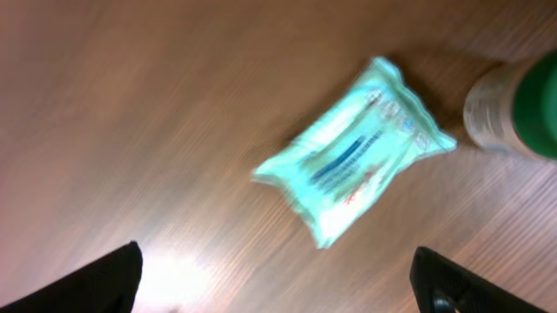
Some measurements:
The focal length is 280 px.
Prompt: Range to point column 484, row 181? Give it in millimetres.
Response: I'd say 223 millimetres.

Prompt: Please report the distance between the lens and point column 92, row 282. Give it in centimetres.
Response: 7.0 centimetres.

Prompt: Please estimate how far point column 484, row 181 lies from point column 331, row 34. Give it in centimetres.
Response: Looks like 17.0 centimetres.

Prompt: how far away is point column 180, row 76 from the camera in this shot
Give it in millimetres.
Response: I'd estimate 251 millimetres.

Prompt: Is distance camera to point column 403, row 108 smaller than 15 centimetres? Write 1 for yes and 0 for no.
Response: 0

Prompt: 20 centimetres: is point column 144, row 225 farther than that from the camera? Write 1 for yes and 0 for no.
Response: 1

